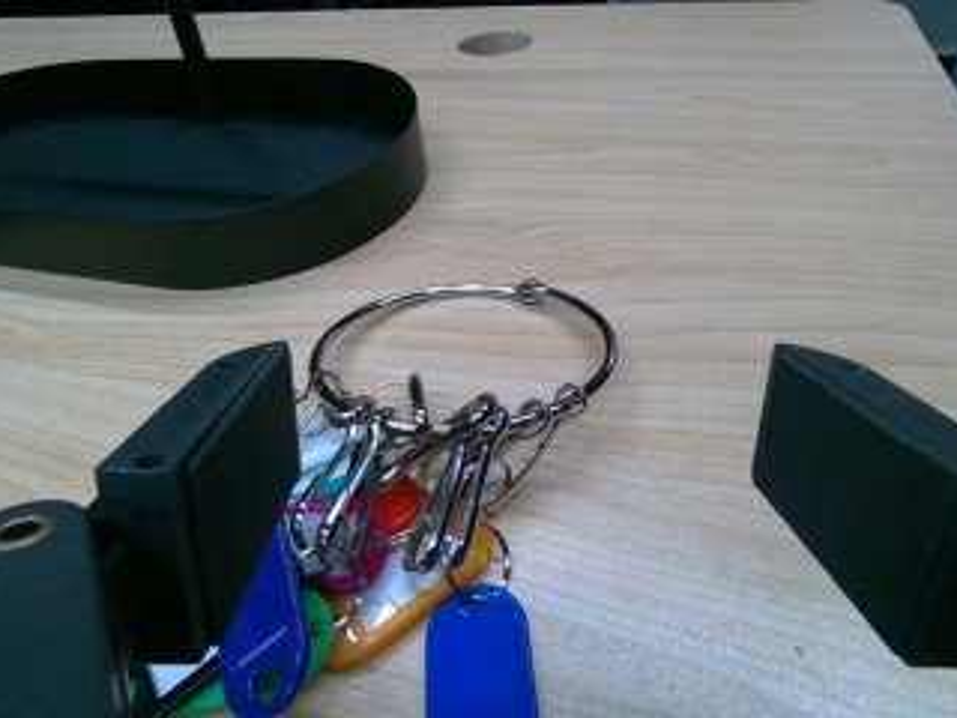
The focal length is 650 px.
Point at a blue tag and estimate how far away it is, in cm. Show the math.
Position in the image: (482, 683)
Opposite edges: (429, 650), (530, 650)
Span in pixels = 530 − 429 = 101 px
True span ≈ 2.0 cm
Depth = focal length × true span / span in pixels = 650 × 2.0 / 101 = 12.9 cm
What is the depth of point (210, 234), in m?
0.23
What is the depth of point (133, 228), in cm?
22.9
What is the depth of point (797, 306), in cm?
20.4
